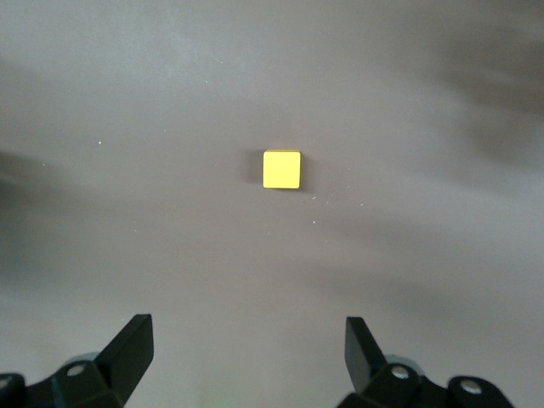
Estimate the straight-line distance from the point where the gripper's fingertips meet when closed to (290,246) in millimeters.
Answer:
366

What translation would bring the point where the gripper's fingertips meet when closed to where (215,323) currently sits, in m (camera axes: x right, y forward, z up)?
(-0.091, 0.406, -0.145)

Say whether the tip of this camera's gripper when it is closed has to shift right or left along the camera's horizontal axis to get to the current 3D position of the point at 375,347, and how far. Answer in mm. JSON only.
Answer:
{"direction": "right", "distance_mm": 48}

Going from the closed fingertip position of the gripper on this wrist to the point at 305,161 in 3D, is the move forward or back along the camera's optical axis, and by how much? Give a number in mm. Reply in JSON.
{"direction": "forward", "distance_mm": 330}

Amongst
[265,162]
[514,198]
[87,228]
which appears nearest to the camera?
[265,162]

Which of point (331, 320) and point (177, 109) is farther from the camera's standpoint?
point (331, 320)

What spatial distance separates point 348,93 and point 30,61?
471 millimetres

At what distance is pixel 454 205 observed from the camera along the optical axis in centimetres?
49.4

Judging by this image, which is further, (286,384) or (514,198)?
(286,384)

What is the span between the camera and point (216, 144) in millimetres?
496

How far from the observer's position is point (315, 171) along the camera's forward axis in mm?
496

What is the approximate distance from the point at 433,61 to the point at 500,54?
8.7 cm

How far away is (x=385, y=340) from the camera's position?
0.557 meters

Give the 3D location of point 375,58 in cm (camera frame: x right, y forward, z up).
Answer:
(14.0, 45.3, 20.4)

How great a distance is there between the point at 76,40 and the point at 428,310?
2.249 ft

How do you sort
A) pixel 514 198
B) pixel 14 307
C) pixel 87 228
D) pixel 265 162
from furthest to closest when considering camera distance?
pixel 14 307, pixel 87 228, pixel 514 198, pixel 265 162

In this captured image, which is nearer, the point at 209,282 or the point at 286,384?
the point at 209,282

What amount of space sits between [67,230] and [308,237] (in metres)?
0.402

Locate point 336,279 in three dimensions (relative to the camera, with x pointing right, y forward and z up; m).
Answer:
(0.101, 0.536, -0.120)

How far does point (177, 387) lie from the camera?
608 millimetres

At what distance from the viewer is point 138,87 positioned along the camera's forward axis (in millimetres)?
483

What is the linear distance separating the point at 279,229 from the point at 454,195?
0.270 metres

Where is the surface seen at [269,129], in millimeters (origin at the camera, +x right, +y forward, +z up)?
(-6, 486, 112)

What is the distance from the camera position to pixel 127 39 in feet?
1.536

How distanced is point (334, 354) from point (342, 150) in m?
0.352

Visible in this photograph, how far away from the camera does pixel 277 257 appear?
53.4 cm

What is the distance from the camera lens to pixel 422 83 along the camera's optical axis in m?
0.457
